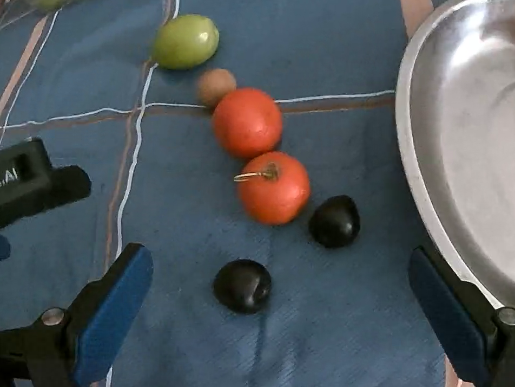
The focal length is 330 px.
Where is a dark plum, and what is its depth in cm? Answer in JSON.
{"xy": [242, 285], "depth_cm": 14.6}
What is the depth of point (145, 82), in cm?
23.5
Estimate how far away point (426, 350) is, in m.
0.13
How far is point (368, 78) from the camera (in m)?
0.20
